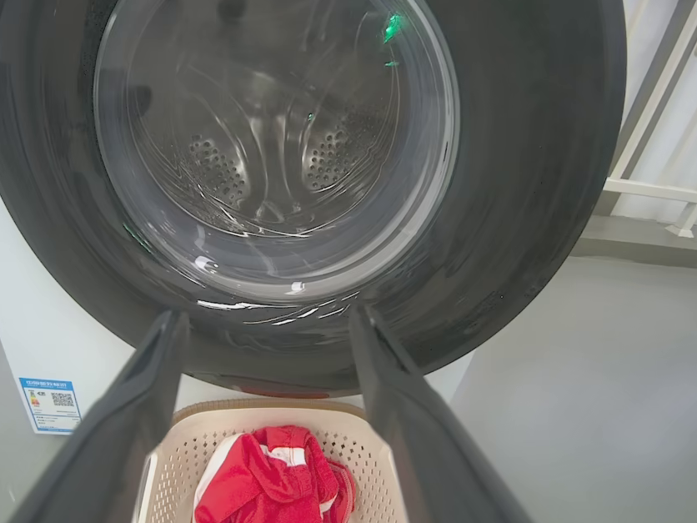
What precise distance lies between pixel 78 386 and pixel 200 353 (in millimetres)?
208

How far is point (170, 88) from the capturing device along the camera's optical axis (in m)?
0.339

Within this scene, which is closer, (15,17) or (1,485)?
(15,17)

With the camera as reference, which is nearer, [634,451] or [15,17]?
[15,17]

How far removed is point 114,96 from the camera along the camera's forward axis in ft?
1.059

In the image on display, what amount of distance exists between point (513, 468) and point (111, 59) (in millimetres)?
753

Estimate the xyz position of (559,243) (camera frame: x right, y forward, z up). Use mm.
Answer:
(158, 334, 14)

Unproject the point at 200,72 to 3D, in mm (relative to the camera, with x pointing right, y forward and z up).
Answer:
(-130, 338, 169)

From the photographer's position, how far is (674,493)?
0.692 meters

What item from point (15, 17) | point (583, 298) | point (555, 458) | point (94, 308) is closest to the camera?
point (15, 17)

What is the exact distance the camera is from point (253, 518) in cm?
40.9

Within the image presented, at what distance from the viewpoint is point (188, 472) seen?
0.476 meters

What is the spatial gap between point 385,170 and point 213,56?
19.0cm

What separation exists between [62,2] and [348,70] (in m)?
0.230

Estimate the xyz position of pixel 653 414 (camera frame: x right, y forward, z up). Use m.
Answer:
(0.563, 0.839, -0.286)

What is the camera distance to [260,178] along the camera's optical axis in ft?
1.334

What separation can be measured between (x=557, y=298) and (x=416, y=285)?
895 millimetres

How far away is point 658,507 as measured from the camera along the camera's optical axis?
66.4cm

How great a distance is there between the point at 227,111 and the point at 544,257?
0.300m

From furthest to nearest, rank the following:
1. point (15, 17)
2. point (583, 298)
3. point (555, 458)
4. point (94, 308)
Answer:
point (583, 298), point (555, 458), point (94, 308), point (15, 17)

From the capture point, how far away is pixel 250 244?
1.409 ft

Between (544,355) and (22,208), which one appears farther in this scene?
(544,355)

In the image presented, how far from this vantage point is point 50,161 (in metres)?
0.310
